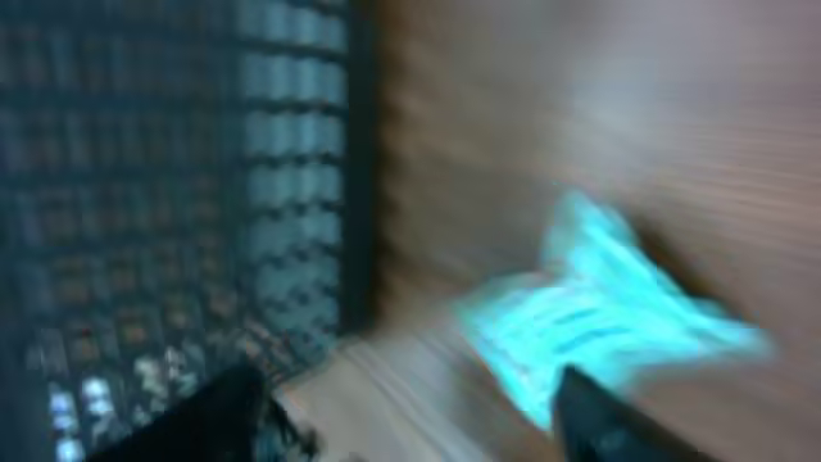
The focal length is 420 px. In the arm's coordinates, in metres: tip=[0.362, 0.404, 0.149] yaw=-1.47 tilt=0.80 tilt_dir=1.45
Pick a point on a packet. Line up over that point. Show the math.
Packet: pixel (603, 322)
Where the gripper would land: (624, 250)
Offset right in the picture ≈ -0.001 m
Offset up in the picture ≈ -0.034 m
Picture right, in the arm's axes = (cos(yaw), sin(yaw)) = (cos(-1.47), sin(-1.47)) = (0.101, -0.995)
Picture up, in the arm's axes = (-sin(yaw), cos(yaw)) = (0.995, 0.101)
Move = offset right · picture right + offset up · picture up = -0.001 · (0.101, -0.995) + (-0.034) · (0.995, 0.101) = (-0.034, -0.002) m
Goal = tip + move = (0.362, 0.404) + (-0.034, -0.002) = (0.328, 0.402) m
Length of the move = √((-0.034)² + (-0.002)²) = 0.034 m
Lined up already (within 0.02 m)? 0.034 ≥ 0.02, so no
